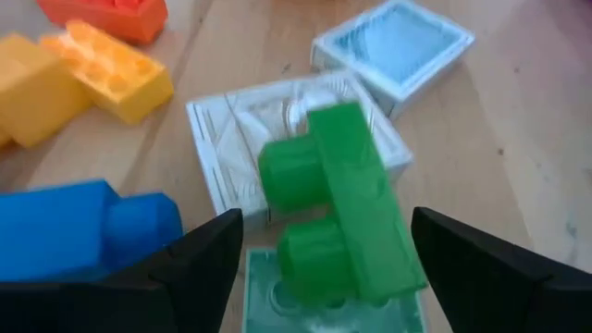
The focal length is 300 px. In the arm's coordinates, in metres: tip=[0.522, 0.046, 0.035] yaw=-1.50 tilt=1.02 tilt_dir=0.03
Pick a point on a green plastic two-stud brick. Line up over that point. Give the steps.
Green plastic two-stud brick: pixel (334, 208)
Spot straight below the gripper: (327, 218)
Error right in the picture ~ 0.000 m
Error up in the picture ~ -0.006 m, after correcting for the viewing angle (in raw pixels, the point is above the landing spot)
Picture right, in the arm's axes = (cos(yaw), sin(yaw)) = (cos(-1.50), sin(-1.50)) = (0.071, -0.997)
Picture up, in the arm's axes = (-sin(yaw), cos(yaw)) = (0.997, 0.071)
Move = error right * picture right + error up * picture up = 0.000 * (0.071, -0.997) + (-0.006) * (0.997, 0.071) = (-0.006, 0.000) m
New position = tip + move = (0.522, 0.046) + (-0.006, 0.000) = (0.516, 0.046) m
Distance to move = sqrt((-0.006)**2 + 0.000**2) = 0.006 m
Lined up already (within 0.02 m)? 0.006 < 0.02, so yes
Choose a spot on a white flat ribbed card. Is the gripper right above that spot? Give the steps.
White flat ribbed card: pixel (235, 125)
Spot straight below the gripper: (327, 218)
Error right in the picture ~ -0.040 m
Error up in the picture ~ 0.047 m
Picture right, in the arm's axes = (cos(yaw), sin(yaw)) = (cos(-1.50), sin(-1.50)) = (0.071, -0.997)
Picture up, in the arm's axes = (-sin(yaw), cos(yaw)) = (0.997, 0.071)
Move = error right * picture right + error up * picture up = -0.040 * (0.071, -0.997) + 0.047 * (0.997, 0.071) = (0.044, 0.043) m
New position = tip + move = (0.522, 0.046) + (0.044, 0.043) = (0.566, 0.089) m
Distance to move = sqrt(0.044**2 + 0.043**2) = 0.062 m
Lined up (within 0.02 m)? 0.062 >= 0.02, so no
